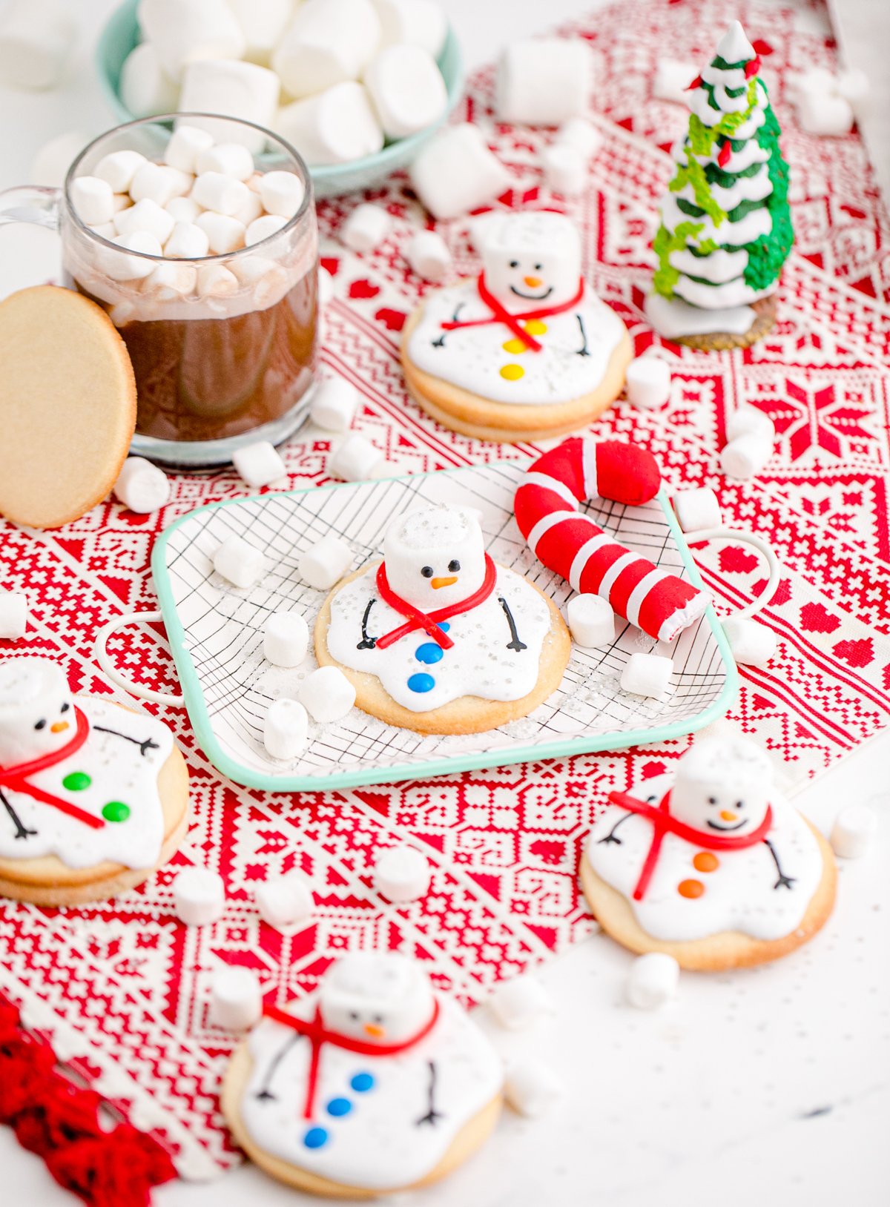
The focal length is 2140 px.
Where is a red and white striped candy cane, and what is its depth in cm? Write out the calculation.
Location: (597, 545)
Opposite edges: (546, 453), (674, 636)
Size in the image = sqrt((674 - 546)^2 + (636 - 453)^2) = 223 px
Physical size ≈ 7.1 cm
Distance = focal length * physical size / size in the image = 2140 * 7.1 / 223 = 68.1 cm
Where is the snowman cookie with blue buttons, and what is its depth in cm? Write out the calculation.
Location: (365, 1084)
Opposite edges: (225, 1113), (495, 1053)
Size in the image = sqrt((495 - 225)^2 + (1113 - 1053)^2) = 277 px
Physical size ≈ 7.1 cm
Distance = focal length * physical size / size in the image = 2140 * 7.1 / 277 = 54.9 cm
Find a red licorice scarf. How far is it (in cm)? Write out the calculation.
Location: (681, 832)
Opposite edges: (609, 801), (762, 839)
Size in the image = sqrt((762 - 609)^2 + (839 - 801)^2) = 158 px
Physical size ≈ 4.4 cm
Distance = focal length * physical size / size in the image = 2140 * 4.4 / 158 = 59.6 cm
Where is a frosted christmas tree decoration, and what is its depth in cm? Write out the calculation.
Location: (724, 210)
Opposite edges: (707, 348), (740, 27)
Size in the image = sqrt((740 - 707)^2 + (348 - 27)^2) = 323 px
Physical size ≈ 11.3 cm
Distance = focal length * physical size / size in the image = 2140 * 11.3 / 323 = 74.9 cm
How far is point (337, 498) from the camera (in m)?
0.701
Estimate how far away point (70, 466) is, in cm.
69.0
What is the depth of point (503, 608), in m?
0.656
